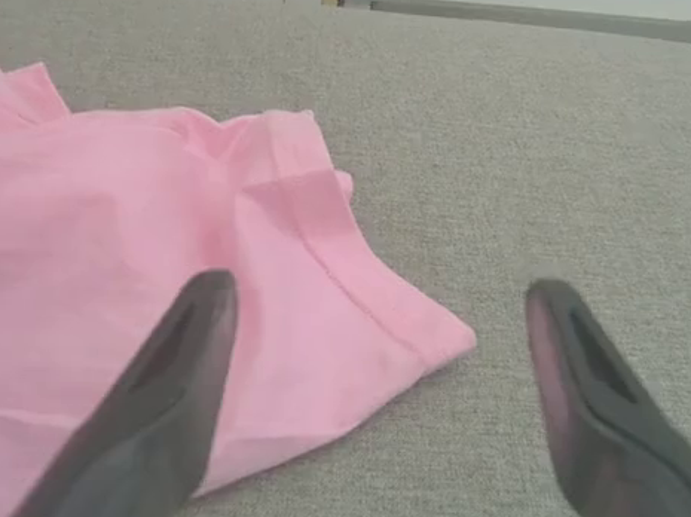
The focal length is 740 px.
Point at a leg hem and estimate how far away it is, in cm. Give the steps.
Location: (369, 284)
Endpoints: (271, 131), (444, 363)
Size in pixels = √((444 − 271)² + (363 − 131)²) = 289 px
Real size ≈ 9.5 cm
Depth = focal length × real size / size in pixels = 740 × 9.5 / 289 = 24.3 cm
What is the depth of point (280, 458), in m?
0.193
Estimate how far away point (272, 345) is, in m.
0.205
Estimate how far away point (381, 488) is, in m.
0.195
